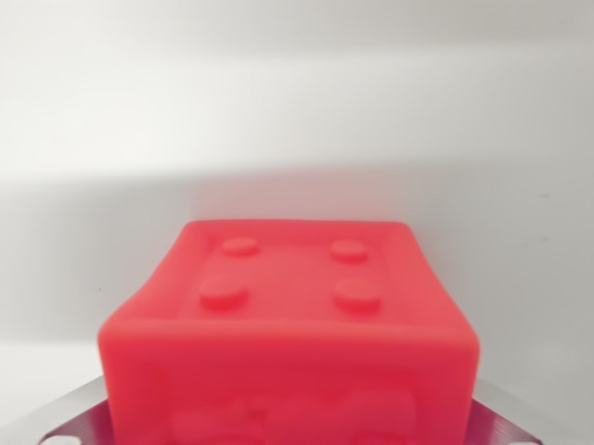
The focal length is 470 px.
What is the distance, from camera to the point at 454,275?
0.391 feet

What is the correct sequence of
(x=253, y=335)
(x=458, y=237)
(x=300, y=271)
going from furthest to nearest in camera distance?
(x=458, y=237) → (x=300, y=271) → (x=253, y=335)

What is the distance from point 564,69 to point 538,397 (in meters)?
0.09

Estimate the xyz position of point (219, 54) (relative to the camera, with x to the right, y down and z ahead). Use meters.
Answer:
(-0.019, -0.038, 0.105)

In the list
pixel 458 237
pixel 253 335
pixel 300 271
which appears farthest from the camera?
pixel 458 237

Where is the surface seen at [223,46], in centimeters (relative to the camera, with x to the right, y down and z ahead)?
(-1.8, -3.9, 10.5)

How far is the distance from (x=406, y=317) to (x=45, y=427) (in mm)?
64

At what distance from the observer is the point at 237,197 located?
0.375 feet

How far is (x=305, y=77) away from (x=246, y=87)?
0.045ft

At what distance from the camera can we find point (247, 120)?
0.11 meters

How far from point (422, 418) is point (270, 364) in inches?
1.05

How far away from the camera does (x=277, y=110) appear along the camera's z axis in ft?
0.36

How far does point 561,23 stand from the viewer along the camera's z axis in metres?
0.10

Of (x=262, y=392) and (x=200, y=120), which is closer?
(x=262, y=392)

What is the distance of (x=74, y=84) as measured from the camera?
0.352ft

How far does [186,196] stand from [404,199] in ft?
0.17

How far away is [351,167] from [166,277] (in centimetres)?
5.0

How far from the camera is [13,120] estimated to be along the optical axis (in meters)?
0.11

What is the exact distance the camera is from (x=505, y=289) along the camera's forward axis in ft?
0.39

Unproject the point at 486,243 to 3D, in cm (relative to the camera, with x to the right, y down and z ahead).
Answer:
(4.5, 0.5, 11.7)

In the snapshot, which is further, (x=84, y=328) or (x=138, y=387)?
(x=84, y=328)

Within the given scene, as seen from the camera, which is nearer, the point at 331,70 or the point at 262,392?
the point at 262,392

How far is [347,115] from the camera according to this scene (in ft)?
0.36
